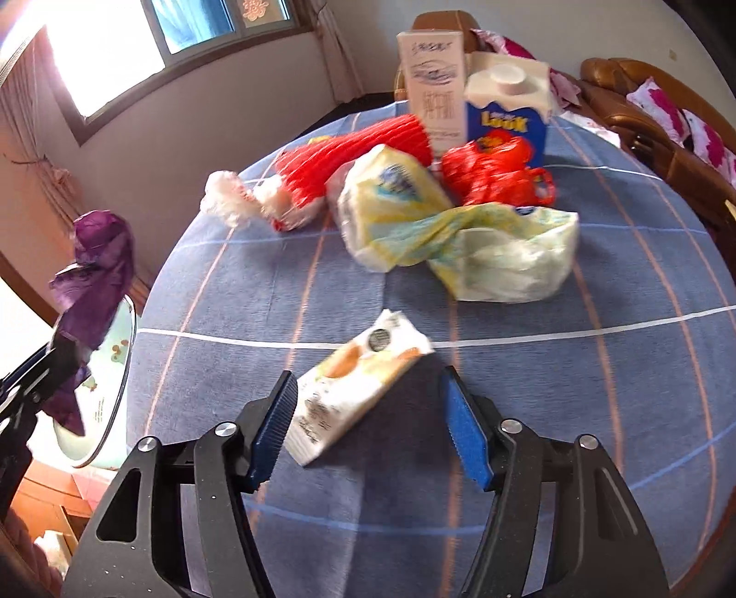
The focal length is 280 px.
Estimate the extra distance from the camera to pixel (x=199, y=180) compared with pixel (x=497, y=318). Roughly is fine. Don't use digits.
Thirty-nine inches
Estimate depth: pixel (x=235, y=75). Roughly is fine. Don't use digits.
Forty-two inches
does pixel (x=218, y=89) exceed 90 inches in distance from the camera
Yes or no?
No
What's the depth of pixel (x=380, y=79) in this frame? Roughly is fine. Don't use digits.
Seventy-five inches
